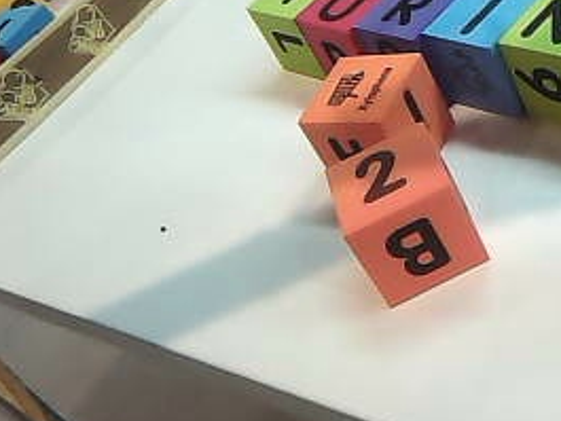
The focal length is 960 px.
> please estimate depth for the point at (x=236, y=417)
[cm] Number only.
158.7
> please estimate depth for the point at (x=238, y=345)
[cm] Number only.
46.7
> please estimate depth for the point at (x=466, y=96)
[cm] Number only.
49.6
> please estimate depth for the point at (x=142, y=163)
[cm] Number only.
62.7
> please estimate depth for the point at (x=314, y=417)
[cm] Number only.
43.0
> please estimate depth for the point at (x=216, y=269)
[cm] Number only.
51.6
